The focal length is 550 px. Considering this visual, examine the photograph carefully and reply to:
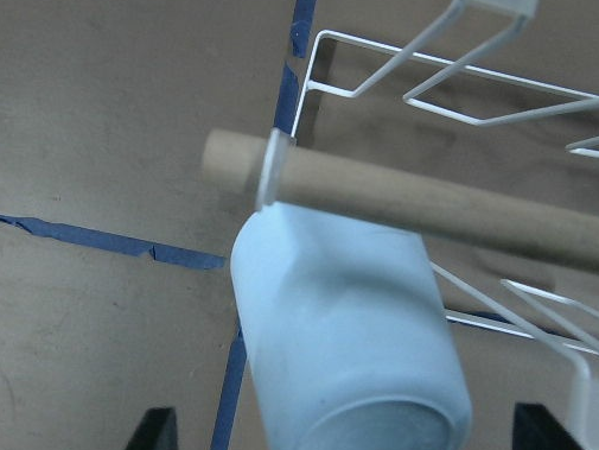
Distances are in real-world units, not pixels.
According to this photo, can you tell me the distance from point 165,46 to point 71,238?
11.8 centimetres

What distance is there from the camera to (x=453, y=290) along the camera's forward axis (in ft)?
0.995

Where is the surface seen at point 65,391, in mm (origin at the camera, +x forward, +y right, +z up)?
(323, -136, -97)

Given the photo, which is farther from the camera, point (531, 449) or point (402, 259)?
point (402, 259)

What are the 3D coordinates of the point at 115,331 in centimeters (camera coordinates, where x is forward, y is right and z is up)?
(31.6, -10.5, -6.1)

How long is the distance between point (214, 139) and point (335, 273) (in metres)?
0.060

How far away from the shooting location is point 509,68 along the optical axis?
0.284 m

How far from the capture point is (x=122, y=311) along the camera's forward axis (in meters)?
0.314

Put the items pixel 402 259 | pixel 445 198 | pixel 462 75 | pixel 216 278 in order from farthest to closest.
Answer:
pixel 216 278 → pixel 462 75 → pixel 402 259 → pixel 445 198

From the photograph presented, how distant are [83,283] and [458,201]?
250 mm

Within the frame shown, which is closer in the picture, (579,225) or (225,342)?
(579,225)

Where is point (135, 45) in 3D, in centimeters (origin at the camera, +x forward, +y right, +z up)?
(29.2, -8.7, 9.6)

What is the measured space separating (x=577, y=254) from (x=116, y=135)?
0.805ft

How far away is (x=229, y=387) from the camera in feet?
1.044

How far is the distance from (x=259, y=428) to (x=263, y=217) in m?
0.174

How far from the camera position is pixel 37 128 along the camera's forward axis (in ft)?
0.987

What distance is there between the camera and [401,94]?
288 millimetres

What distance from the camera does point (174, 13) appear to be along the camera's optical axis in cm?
28.8

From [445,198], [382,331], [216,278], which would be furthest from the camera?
[216,278]

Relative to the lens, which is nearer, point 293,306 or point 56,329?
point 293,306

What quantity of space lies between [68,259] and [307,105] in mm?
160

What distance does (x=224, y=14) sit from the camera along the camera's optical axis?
28.7cm

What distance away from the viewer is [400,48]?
11.21 inches
